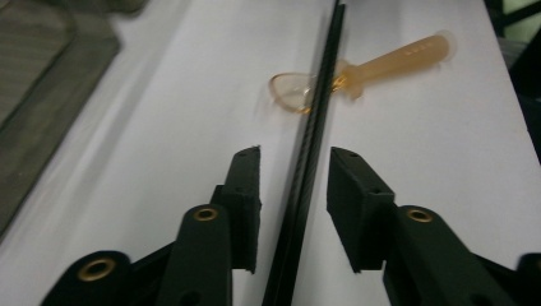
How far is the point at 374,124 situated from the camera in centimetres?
16.5

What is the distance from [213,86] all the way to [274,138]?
0.177 feet

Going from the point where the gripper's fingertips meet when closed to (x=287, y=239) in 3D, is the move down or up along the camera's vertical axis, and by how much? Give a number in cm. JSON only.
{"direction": "down", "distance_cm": 3.4}

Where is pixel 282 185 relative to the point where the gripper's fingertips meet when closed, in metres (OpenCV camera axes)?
(-0.003, 0.010, 0.032)

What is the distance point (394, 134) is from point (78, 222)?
0.174m

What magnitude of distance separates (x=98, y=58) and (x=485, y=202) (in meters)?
0.234

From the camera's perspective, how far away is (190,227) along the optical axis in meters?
0.065

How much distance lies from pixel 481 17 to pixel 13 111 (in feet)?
1.005

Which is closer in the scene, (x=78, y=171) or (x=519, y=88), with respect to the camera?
(x=78, y=171)

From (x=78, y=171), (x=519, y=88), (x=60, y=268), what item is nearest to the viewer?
(x=60, y=268)

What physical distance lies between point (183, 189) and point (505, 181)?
0.173m

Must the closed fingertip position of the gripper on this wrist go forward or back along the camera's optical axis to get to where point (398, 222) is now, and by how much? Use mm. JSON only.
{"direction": "back", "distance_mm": 50}

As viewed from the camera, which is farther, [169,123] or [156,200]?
[169,123]

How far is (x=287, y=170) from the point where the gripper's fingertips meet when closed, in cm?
3.6

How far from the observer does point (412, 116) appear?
0.168m

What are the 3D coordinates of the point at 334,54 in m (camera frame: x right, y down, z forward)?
(0.044, -0.068, 0.189)

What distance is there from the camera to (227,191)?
7.5cm

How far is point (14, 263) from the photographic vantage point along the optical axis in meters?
0.124

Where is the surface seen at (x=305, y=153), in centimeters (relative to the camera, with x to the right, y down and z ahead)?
(1.9, 0.0, 15.4)

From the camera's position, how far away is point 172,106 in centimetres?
16.7

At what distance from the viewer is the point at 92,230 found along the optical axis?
131mm

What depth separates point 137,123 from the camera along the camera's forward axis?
160 millimetres

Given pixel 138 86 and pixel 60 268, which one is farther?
pixel 138 86

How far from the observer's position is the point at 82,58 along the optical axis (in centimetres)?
15.5

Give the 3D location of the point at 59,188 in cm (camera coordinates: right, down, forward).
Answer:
(-10.8, 1.8, 14.1)

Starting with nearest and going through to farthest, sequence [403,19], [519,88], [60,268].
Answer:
[60,268] < [403,19] < [519,88]

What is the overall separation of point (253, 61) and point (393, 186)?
0.117m
